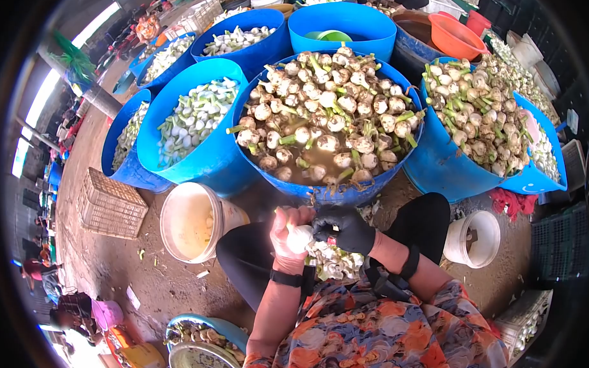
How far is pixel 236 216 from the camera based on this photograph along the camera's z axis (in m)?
0.765

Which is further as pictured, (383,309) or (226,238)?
(226,238)

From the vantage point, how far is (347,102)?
515 millimetres

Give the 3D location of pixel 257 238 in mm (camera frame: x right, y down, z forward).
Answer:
(-99, 146, 507)

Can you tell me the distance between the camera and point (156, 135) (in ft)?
2.463

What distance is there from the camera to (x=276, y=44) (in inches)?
29.58

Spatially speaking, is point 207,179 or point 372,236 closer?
point 372,236

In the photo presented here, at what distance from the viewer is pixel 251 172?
0.845m

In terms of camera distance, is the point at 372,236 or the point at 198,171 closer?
the point at 372,236

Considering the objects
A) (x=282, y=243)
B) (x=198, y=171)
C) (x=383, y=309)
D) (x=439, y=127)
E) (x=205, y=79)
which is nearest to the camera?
(x=383, y=309)

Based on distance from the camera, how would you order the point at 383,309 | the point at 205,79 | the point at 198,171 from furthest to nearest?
the point at 205,79, the point at 198,171, the point at 383,309

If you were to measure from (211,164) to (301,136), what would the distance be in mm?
331

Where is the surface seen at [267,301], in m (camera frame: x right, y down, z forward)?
(-0.053, 0.221, 0.320)

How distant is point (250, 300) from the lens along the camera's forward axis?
42.3 cm

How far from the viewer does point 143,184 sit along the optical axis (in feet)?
2.820

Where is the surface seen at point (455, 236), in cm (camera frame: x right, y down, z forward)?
(65.8, 21.4, 57.8)

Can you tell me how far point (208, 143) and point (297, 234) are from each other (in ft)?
1.365

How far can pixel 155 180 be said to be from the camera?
90.7cm

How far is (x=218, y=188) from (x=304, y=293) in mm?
581

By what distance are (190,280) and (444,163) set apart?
50.09 inches

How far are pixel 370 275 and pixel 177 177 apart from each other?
68.6 centimetres

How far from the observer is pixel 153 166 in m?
0.675

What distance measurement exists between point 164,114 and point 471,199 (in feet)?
5.314
